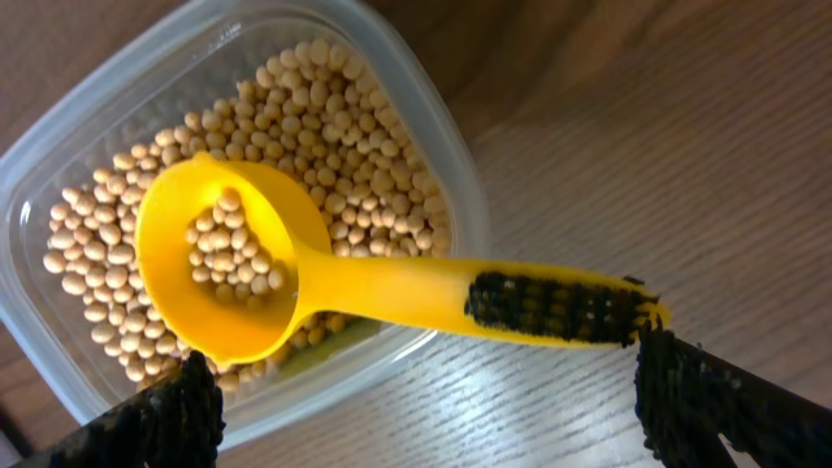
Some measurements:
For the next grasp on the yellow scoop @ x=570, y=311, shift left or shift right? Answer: Right.
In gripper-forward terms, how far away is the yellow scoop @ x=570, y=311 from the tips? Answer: Roughly 19 mm.
